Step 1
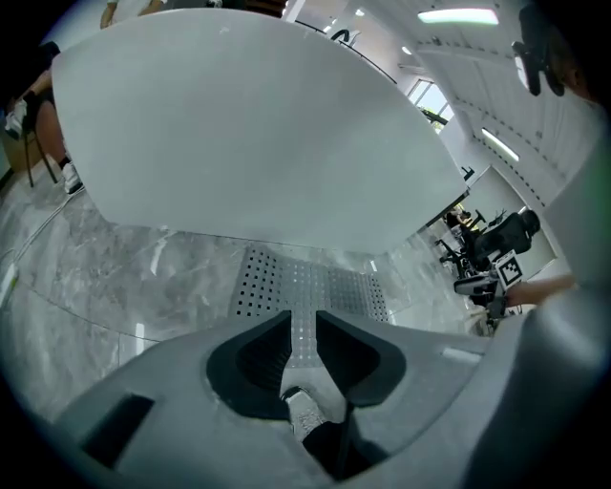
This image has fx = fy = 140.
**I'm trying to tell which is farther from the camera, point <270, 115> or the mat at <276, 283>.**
The mat at <276, 283>.

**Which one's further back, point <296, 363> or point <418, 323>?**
Point <418, 323>.

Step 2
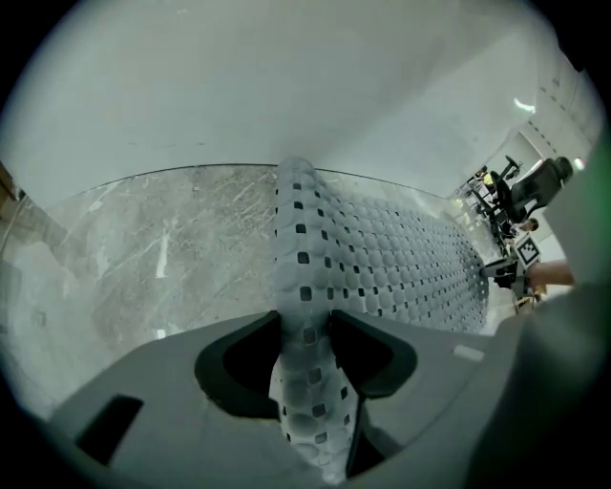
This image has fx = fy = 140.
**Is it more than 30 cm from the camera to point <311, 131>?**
Nope.

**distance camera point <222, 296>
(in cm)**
12.4 cm.

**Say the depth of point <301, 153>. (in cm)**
21.5 cm.

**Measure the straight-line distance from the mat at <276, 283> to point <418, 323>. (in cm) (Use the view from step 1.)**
83.7 cm.

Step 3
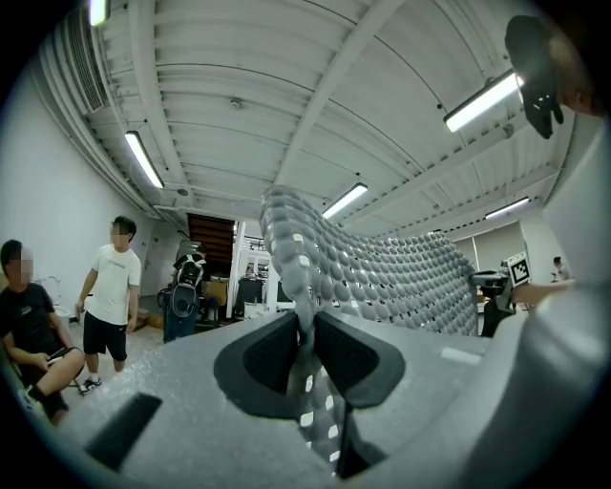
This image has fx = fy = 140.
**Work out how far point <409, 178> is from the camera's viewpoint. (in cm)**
190.3 cm.

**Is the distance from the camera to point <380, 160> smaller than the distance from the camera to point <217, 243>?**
Yep.

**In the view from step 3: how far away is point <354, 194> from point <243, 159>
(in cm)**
167.1 cm.

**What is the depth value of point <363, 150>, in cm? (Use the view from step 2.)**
23.1 cm.

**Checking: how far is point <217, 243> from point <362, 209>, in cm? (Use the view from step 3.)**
382.7 cm.

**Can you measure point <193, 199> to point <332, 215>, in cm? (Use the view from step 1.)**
42.7 cm.

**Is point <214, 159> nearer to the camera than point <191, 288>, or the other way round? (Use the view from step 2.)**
Point <191, 288>.

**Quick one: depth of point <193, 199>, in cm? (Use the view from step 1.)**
32.6 cm.

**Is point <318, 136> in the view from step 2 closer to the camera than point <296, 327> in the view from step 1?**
Yep.

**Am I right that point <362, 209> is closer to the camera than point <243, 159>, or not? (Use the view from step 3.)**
Nope.

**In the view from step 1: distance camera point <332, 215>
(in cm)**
47.8 cm.

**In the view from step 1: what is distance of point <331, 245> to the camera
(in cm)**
64.1 cm.

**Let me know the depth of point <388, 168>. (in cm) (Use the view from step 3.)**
180.2 cm.

